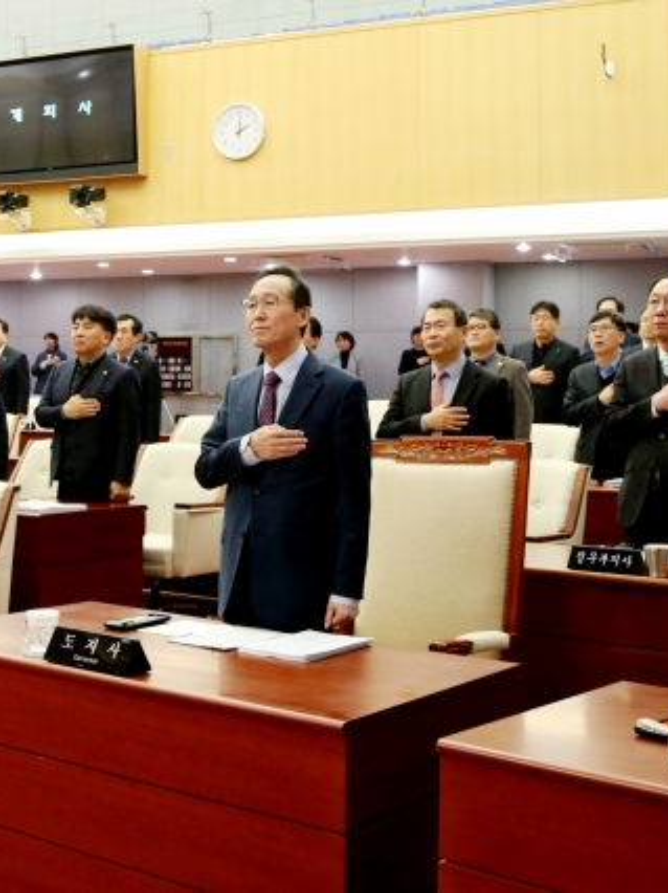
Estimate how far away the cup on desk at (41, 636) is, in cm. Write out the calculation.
Edges: (40, 608), (40, 657)
True size ~ 10.6 cm
Size in the image = 657 - 608 = 49 px
Focal length ~ 1210 px
Distance = focal length * true size / size in the image = 1210 * 10.6 / 49 = 261.8 cm
